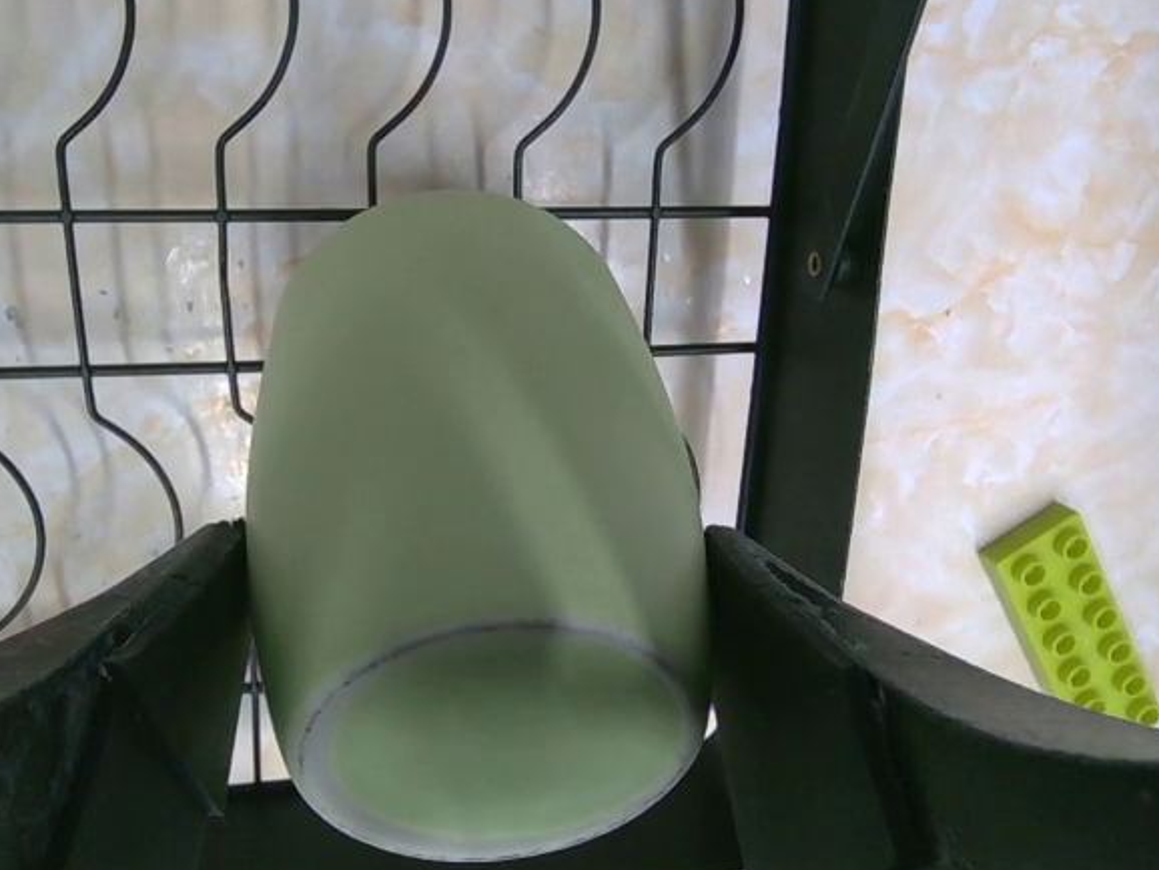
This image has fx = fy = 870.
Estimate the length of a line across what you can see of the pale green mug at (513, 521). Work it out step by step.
Actual span: about 6.5 cm
Endpoints: (249, 545), (697, 505)
Apparent span = sqrt((697 - 249)^2 + (545 - 505)^2) = 450 px
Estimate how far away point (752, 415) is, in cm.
23.8
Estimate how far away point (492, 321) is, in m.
0.132
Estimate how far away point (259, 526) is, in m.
0.125
